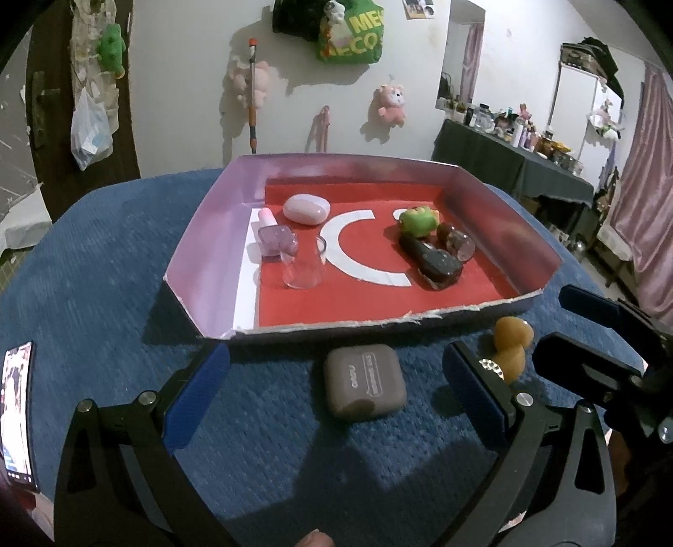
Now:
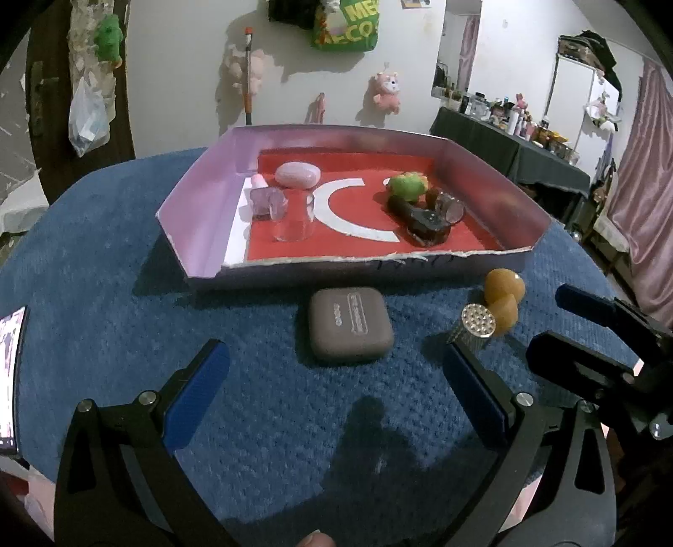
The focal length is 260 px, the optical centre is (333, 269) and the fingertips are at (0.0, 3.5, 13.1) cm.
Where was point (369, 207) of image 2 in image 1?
[379, 244]
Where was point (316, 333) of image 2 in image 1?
[332, 394]
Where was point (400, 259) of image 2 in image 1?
[415, 320]
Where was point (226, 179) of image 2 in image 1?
[232, 210]
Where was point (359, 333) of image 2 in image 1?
[374, 394]
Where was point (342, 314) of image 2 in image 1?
[358, 376]
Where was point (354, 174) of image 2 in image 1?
[363, 206]
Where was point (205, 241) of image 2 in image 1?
[214, 286]
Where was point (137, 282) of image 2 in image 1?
[146, 328]
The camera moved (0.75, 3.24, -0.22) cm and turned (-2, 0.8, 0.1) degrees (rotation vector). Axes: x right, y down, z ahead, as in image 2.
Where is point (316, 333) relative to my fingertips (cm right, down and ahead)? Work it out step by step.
In image 1: (332, 394)
Lens distortion: too large to triangulate
Depth by eye ~ 14.4 cm
Right of the camera = (x - centre x) * depth / focal length = (316 - 333) * 14.4 / 260 = -0.9 cm
Down from the camera = (y - centre y) * depth / focal length = (333 - 269) * 14.4 / 260 = 3.5 cm
Offset = (right, down, depth) - fingertips = (-0.9, 3.5, 14.4) - (0.0, 3.5, 13.1) = (-0.9, 0.0, 1.3) cm
Would closing now pinch that exact spot? maybe
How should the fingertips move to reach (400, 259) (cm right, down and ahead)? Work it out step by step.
In image 1: (415, 320)
Lens distortion: small
With the camera's turn undone = (415, 320) rotated by (2, -0.8, -0.1) degrees = (411, 310)
Shift in y = 310 - 259 = 51 px
Pixels from centre = 310 - 269 = 41 px
Depth = (focal length * move down - pixels from centre * move ahead) / shift = (260 * 3.24 - 41 * (-0.22)) / 51 = (842.4 - (-9.02)) / 51 = 851.42 / 51 = 16.7 cm
Right of the camera = (x - centre x) * depth / focal length = (400 - 333) * 16.7 / 260 = 4.3 cm
Down from the camera = (y - centre y) * depth / focal length = (259 - 269) * 16.7 / 260 = -0.6 cm
Offset = (right, down, depth) - fingertips = (4.3, -0.6, 16.7) - (0.0, 3.5, 13.1) = (4.3, -4.1, 3.6) cm
Would closing now pinch that exact spot? no
